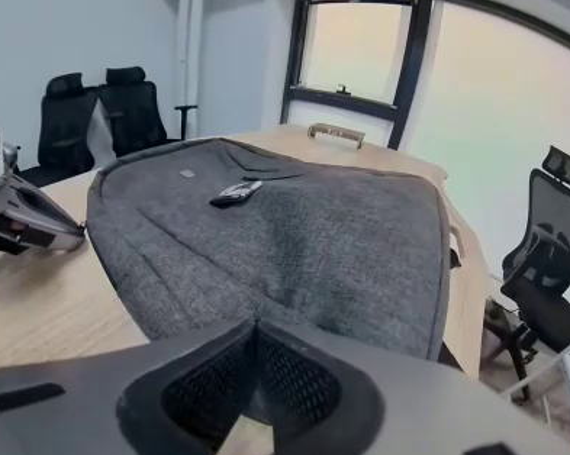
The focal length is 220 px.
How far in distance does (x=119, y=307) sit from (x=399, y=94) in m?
1.62

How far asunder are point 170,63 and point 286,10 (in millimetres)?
1086

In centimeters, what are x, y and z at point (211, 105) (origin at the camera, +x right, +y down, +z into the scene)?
(-61.1, -103.9, 162.0)

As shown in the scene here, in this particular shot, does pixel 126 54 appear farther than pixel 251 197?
Yes

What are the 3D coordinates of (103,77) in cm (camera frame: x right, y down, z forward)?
(-135.1, -113.6, 110.9)

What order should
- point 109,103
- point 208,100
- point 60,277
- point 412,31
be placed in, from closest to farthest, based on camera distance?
point 60,277, point 412,31, point 109,103, point 208,100

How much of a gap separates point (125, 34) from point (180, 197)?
1.97 meters

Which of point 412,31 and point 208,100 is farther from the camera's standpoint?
point 208,100

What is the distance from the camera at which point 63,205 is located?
0.26 metres

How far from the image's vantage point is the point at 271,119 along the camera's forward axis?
1.58 m

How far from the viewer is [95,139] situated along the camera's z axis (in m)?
1.16

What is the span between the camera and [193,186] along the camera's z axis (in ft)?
0.96

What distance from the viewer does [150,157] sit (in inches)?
12.19

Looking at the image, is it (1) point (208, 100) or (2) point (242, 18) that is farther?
(1) point (208, 100)

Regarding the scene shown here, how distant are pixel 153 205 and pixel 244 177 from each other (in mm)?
155

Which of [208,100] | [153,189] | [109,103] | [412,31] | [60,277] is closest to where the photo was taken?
[60,277]

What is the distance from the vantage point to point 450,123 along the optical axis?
1115mm

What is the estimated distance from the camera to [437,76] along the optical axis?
3.375 feet

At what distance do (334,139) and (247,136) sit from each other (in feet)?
1.14

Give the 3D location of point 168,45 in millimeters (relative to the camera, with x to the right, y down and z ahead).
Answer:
(-970, -1577, 1373)

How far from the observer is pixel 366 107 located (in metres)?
1.33

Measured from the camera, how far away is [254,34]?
46.64 inches

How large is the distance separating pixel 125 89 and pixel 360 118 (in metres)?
1.77
